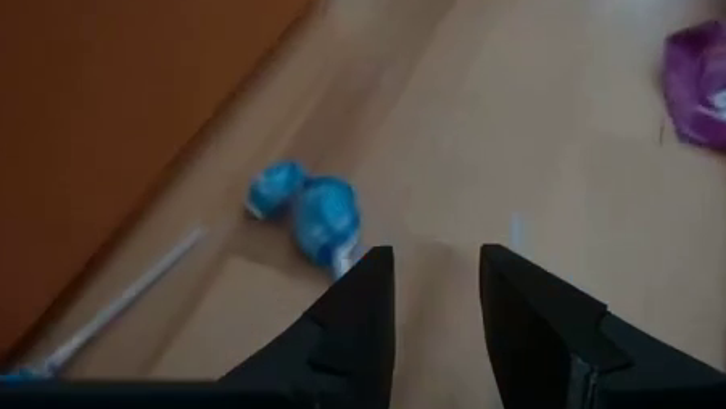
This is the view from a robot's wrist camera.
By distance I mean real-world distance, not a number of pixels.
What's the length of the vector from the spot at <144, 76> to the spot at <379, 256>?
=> 3.2 inches
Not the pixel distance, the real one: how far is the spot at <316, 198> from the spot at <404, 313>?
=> 1.5 inches
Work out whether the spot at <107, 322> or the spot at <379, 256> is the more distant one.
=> the spot at <107, 322>
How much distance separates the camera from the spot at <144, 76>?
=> 5.3 inches
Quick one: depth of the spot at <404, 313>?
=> 5.6 inches
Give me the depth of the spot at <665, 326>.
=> 5.4 inches
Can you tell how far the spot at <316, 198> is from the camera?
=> 5.7 inches
